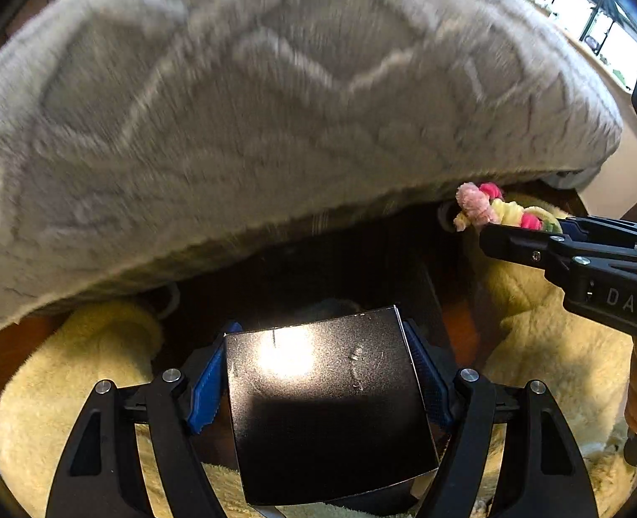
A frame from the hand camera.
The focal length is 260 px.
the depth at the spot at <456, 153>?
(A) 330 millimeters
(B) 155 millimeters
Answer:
B
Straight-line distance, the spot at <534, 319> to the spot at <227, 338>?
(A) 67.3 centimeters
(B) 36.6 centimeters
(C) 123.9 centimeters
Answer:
B
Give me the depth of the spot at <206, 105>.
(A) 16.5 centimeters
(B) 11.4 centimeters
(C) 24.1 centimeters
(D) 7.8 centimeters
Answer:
D
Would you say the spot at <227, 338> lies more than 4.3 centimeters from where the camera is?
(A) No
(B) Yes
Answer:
B
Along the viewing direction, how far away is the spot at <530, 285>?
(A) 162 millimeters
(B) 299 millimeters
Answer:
B
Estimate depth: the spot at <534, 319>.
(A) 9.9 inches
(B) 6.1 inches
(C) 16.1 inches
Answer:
A
